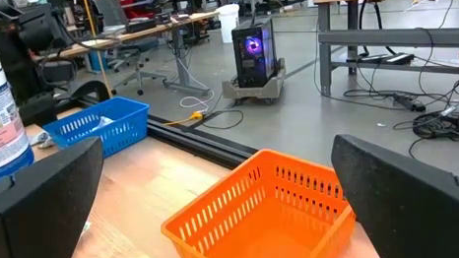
Tell me the distance from the viewpoint to the orange tray at (270, 220). No need to be exact.
Close to 33 centimeters.
Calculate the gripper-frame translation, excluding approach, that aligns the gripper with the orange tray at (270, 220). No need to be exact.
8 centimeters right and 18 centimeters down.
